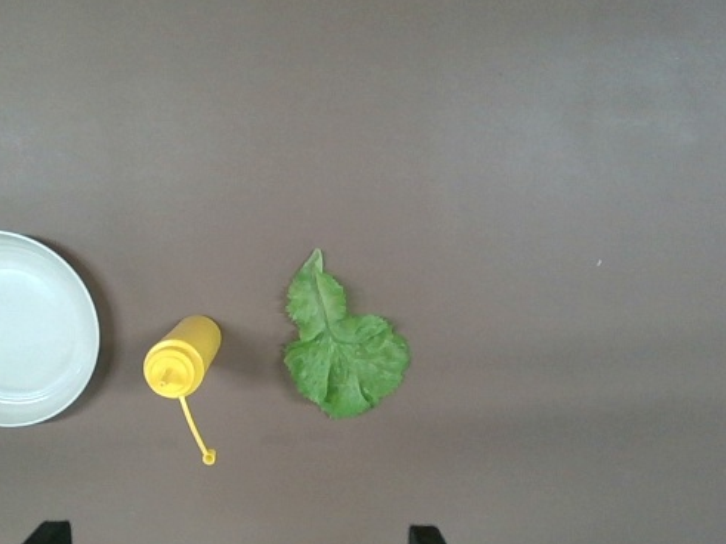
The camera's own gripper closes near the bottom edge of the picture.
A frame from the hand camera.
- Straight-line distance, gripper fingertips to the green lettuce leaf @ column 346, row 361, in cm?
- about 41.9 cm
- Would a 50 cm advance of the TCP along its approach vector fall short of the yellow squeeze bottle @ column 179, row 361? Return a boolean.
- false
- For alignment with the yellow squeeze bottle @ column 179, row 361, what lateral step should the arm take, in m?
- left by 0.065 m
